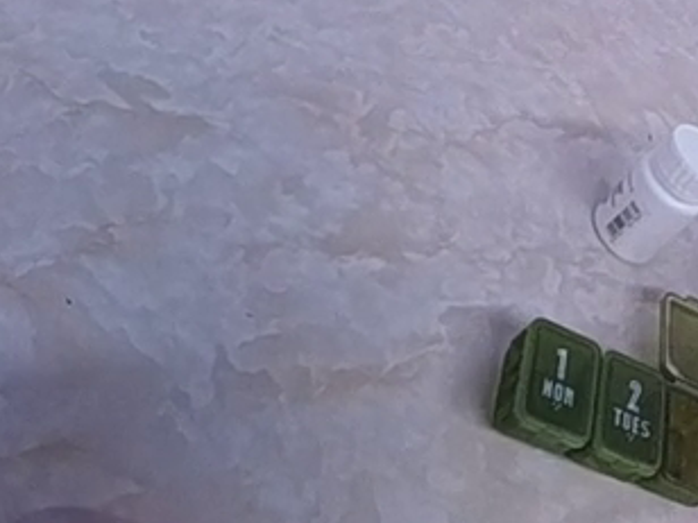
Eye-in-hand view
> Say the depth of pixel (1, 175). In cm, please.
25.5 centimetres
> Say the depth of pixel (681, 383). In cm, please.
27.5 centimetres
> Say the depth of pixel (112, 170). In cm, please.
27.0 centimetres
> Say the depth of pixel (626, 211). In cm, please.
31.5 centimetres
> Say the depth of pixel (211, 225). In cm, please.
27.1 centimetres
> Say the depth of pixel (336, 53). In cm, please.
34.1 centimetres
